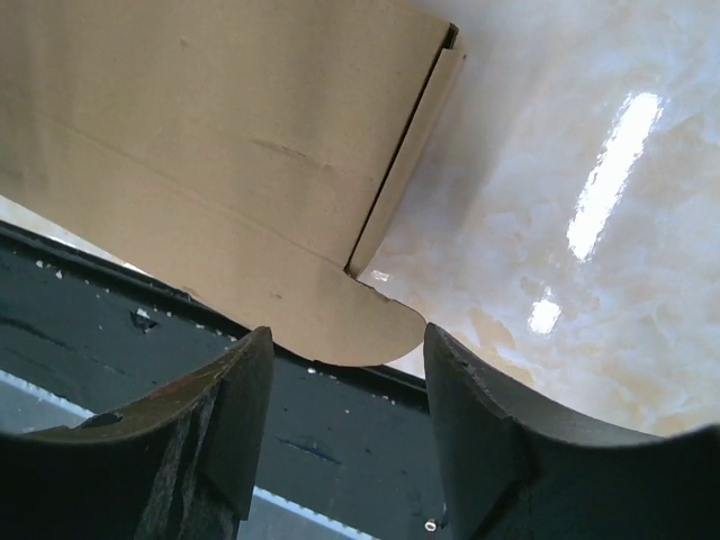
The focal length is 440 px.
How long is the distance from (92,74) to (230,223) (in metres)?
0.08

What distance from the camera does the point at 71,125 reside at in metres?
0.18

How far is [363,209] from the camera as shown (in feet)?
0.53

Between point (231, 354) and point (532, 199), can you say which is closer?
point (231, 354)

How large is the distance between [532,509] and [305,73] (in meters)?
0.14

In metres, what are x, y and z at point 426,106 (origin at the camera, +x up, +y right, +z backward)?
(0.054, 0.022, -0.142)

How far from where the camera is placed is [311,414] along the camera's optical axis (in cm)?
27.6

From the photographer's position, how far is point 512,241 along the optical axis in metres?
0.20

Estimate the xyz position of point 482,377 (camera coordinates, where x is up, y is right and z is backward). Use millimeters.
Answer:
(-23, 27, -99)

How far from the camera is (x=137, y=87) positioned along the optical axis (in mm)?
167

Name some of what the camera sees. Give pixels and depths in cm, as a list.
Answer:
- paper box (225,145): 16.6 cm

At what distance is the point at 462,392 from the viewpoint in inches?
3.86

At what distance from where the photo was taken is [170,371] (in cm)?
29.6

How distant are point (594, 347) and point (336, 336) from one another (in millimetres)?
126

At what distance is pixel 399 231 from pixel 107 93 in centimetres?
13.7

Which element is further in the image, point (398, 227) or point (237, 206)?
point (398, 227)

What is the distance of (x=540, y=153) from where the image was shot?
0.18 meters

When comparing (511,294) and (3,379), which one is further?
(3,379)
